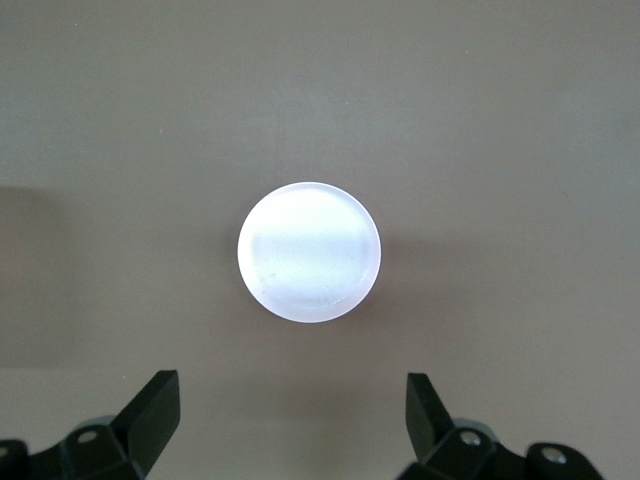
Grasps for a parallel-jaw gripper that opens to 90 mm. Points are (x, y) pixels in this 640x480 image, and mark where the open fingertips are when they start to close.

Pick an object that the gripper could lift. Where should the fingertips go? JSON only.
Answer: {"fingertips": [[302, 296], [303, 326]]}

